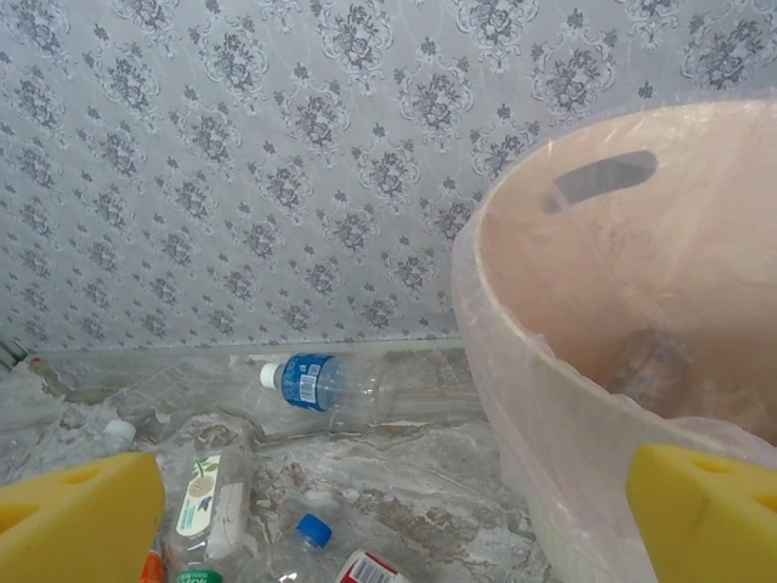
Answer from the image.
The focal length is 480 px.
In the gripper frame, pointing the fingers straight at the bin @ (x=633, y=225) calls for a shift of 19 centimeters to the right and 4 centimeters down.
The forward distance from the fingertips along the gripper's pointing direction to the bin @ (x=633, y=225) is 28 centimeters.
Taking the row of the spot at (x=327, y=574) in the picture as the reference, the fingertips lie above it.
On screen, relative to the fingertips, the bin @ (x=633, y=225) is higher.
